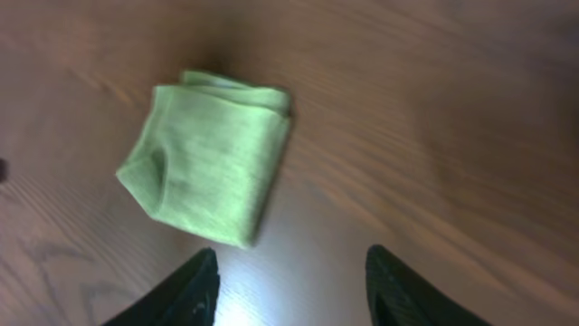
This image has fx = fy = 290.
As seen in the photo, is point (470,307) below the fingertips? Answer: yes
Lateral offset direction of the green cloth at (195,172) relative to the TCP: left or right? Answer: left
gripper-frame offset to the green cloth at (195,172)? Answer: left by 9.7 cm, down by 6.8 cm and forward by 20.5 cm
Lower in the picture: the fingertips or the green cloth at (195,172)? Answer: the fingertips
